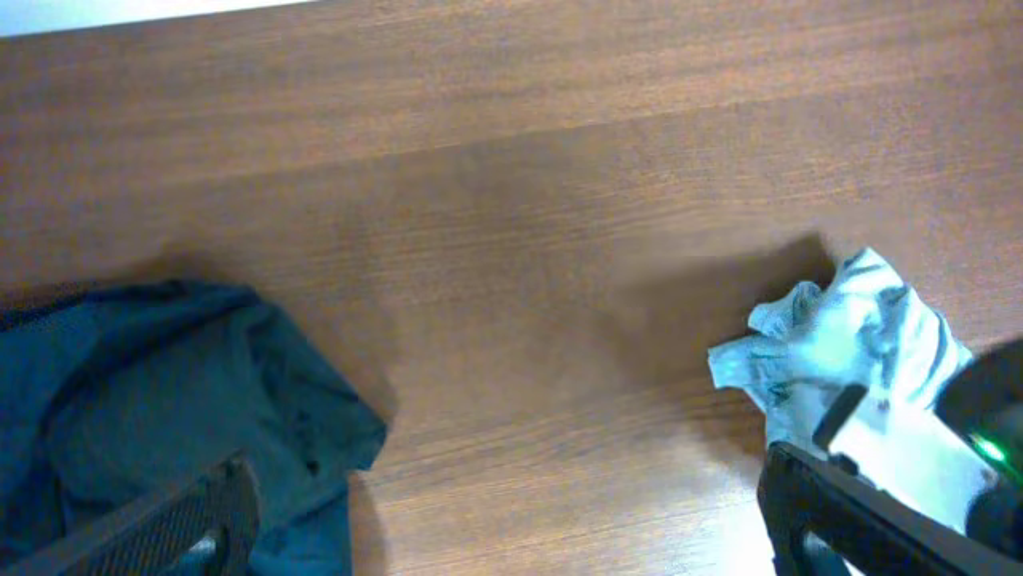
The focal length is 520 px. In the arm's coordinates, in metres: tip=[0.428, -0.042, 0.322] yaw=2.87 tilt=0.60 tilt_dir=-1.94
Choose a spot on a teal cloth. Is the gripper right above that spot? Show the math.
Teal cloth: at (165, 375)
Spot straight below the gripper: (486, 385)
Error right in the picture ≈ -0.207 m
Error up in the picture ≈ 0.009 m
Picture right, in the arm's axes = (cos(yaw), sin(yaw)) = (cos(2.87), sin(2.87)) = (-0.963, 0.268)
Picture up, in the arm's axes = (-sin(yaw), cos(yaw)) = (-0.268, -0.963)
Move = error right × picture right + error up × picture up = -0.207 × (-0.963, 0.268) + 0.009 × (-0.268, -0.963) = (0.197, -0.064) m
Target = tip + move = (0.428, -0.042) + (0.197, -0.064) = (0.625, -0.106) m
Distance to move = √(0.197² + (-0.064)²) = 0.207 m
Lined up (within 0.02 m)? 0.207 ≥ 0.02, so no
